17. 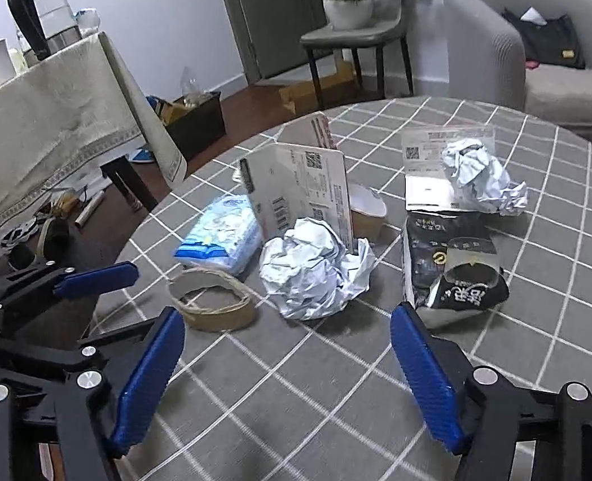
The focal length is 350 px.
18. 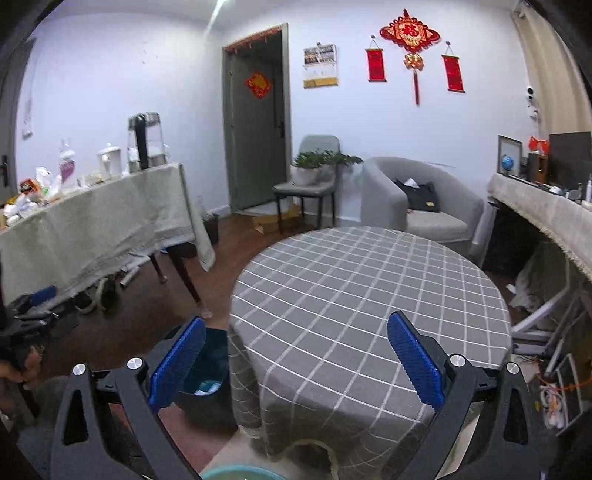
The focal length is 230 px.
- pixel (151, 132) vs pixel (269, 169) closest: pixel (151, 132)
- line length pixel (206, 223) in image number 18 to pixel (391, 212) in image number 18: 135.3 centimeters
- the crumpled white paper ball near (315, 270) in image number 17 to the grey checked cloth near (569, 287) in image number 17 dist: 16.0 centimeters
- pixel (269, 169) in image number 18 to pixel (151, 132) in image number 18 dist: 235.3 centimeters
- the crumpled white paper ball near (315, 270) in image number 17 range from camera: 17.6 centimeters
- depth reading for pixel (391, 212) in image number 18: 98.9 centimeters
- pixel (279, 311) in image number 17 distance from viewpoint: 20.8 centimeters
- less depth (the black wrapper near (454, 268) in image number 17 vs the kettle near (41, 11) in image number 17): the black wrapper
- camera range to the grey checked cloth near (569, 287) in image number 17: 16.3 centimeters
